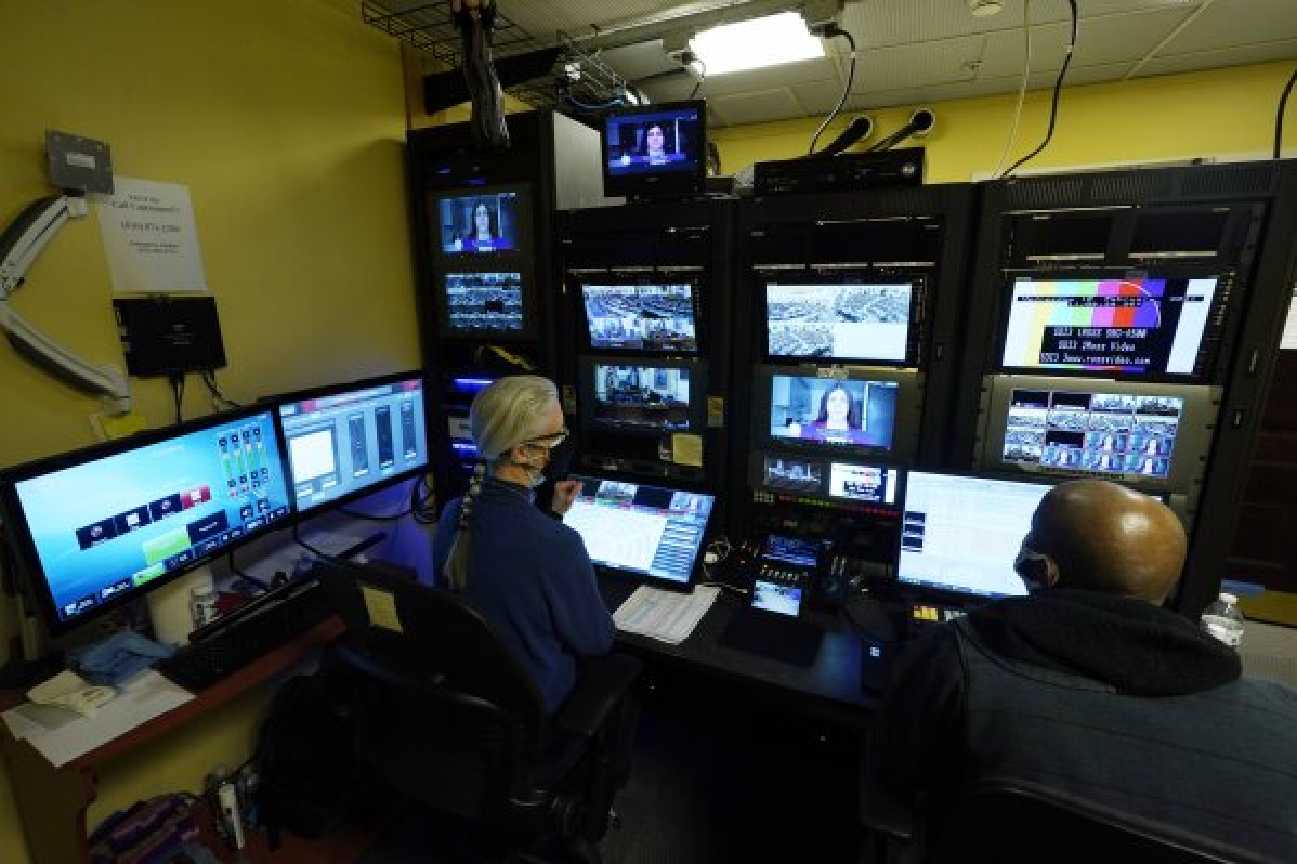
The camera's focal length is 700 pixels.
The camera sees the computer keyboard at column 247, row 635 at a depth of 5 ft.
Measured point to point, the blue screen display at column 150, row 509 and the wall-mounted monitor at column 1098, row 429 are 6 ft apart.
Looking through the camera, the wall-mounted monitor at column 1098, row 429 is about 5 ft away.
